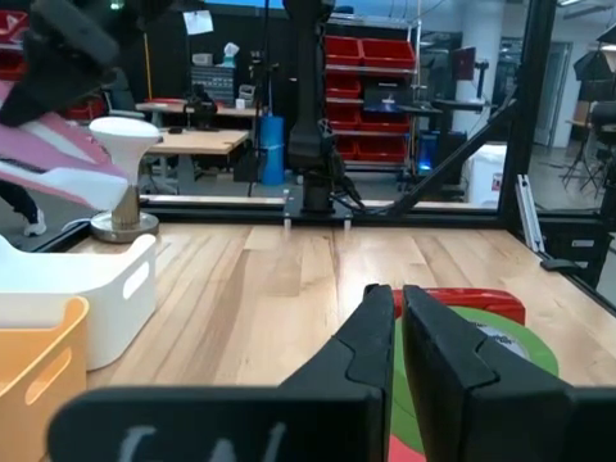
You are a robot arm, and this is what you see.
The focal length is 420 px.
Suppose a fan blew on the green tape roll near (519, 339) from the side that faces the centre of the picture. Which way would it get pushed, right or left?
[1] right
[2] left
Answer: [1] right
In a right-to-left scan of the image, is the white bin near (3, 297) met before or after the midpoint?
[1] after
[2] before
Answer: [1] after
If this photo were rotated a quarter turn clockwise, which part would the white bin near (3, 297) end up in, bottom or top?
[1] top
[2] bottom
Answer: [1] top
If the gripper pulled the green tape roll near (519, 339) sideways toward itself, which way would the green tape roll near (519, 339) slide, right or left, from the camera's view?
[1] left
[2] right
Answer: [1] left
